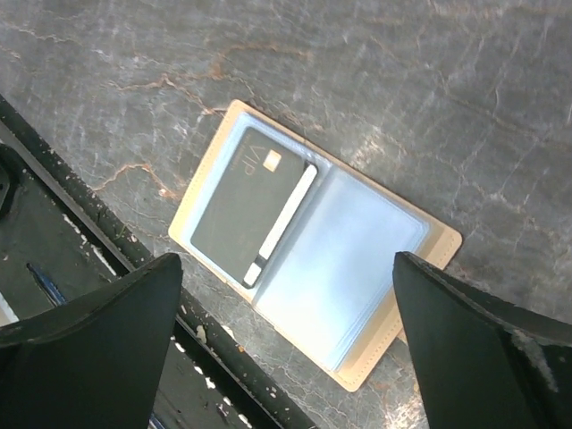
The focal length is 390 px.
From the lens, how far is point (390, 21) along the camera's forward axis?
0.673 ft

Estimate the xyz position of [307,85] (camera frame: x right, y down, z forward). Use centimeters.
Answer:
(1.2, -7.6, 22.7)

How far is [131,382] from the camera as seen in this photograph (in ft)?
0.336

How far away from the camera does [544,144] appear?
0.173 meters

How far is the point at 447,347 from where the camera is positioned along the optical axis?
0.321 feet

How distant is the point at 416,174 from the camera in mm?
199

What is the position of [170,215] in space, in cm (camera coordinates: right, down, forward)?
(-8.2, 0.1, 27.6)

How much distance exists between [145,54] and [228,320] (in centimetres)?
20.4

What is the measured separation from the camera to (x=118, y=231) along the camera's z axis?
0.305 metres

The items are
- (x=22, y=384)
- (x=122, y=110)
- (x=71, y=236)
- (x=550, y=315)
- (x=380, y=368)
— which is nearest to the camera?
(x=22, y=384)

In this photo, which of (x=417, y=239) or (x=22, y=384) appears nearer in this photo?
(x=22, y=384)

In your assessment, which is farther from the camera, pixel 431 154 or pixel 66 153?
pixel 66 153

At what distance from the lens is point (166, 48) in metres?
0.278

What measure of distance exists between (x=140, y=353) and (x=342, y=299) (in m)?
0.121

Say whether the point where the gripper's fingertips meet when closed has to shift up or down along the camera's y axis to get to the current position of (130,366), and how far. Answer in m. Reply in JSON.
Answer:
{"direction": "down", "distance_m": 0.022}

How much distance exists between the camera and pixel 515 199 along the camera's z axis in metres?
0.178

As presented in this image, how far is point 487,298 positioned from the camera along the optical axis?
0.095 metres

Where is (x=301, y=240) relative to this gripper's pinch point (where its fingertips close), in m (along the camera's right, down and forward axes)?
(0.008, -0.003, 0.069)

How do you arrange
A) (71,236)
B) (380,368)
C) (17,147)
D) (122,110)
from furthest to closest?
(17,147)
(71,236)
(122,110)
(380,368)

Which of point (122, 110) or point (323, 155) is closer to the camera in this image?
point (323, 155)

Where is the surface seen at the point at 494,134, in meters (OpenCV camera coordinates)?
(0.100, -0.038, 0.182)

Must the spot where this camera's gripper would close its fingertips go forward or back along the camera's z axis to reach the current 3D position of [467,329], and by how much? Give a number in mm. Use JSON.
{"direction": "back", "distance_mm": 63}

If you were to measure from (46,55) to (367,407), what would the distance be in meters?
0.384

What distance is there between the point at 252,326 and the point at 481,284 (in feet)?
0.443

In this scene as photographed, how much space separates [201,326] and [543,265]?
219mm

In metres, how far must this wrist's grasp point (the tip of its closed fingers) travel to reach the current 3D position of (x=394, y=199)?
0.078
